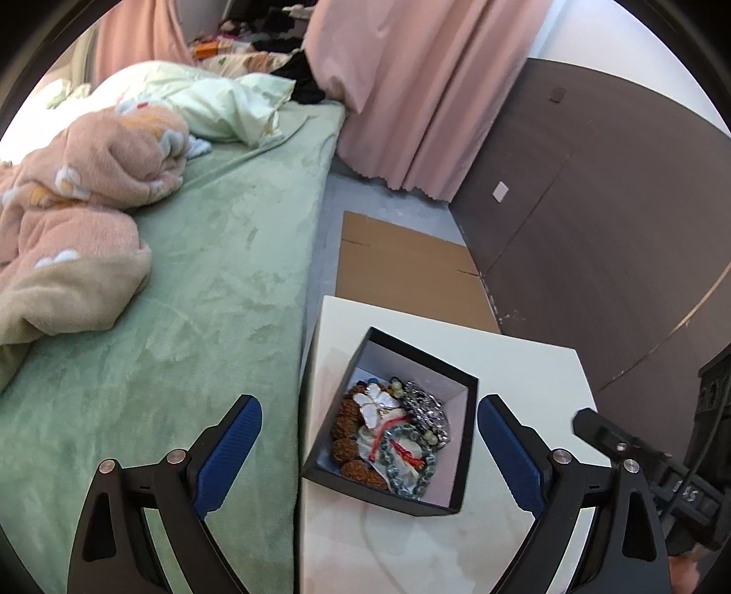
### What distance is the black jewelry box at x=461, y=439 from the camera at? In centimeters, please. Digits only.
19.3

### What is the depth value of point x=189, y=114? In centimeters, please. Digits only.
38.2

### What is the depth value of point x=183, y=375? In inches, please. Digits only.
7.6

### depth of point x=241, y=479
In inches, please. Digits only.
6.5

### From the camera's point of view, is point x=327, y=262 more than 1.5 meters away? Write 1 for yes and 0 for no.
0

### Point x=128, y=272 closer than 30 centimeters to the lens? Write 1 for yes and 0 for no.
1

